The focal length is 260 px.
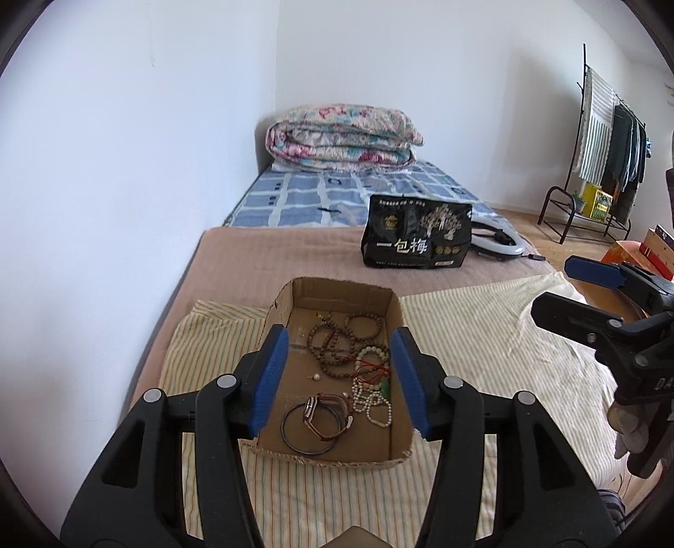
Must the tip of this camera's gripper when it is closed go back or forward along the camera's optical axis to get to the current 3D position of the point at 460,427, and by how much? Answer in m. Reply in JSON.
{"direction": "back", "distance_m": 0.078}

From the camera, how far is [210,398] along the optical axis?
0.065 m

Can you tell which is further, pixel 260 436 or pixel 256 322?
pixel 256 322

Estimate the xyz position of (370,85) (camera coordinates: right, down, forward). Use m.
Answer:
(0.199, -1.113, 1.318)

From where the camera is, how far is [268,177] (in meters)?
1.099

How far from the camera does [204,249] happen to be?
1.781ft

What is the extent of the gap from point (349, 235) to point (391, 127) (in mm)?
715

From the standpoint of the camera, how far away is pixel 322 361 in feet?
1.102

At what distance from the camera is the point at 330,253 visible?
57.8cm

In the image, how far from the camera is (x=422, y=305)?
0.448m

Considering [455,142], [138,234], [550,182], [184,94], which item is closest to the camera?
[138,234]

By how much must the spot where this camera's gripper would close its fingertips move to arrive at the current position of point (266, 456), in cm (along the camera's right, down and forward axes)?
(-7.8, 17.7, 9.2)

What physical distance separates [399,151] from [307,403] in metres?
1.188

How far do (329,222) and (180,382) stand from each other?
55.2cm

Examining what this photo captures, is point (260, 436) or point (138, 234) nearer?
point (260, 436)

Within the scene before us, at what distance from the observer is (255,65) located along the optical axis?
82.4 cm

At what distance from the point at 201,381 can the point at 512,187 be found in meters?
2.344

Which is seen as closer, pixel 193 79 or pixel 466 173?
pixel 193 79

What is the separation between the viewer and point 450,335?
0.391 metres

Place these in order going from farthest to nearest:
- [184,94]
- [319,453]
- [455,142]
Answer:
[455,142]
[184,94]
[319,453]

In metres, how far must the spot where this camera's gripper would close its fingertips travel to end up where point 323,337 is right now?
0.255

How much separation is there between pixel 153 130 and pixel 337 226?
51.4 centimetres

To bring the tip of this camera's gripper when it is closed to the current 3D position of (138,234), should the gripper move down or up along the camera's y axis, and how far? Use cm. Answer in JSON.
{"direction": "up", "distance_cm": 8.6}

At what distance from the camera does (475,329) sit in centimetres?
40.2

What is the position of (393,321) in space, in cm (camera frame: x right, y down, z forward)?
(8.2, 8.2, 37.2)

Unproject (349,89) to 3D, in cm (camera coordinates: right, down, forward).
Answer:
(7.1, -108.0, 133.1)

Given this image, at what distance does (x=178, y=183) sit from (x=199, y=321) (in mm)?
290
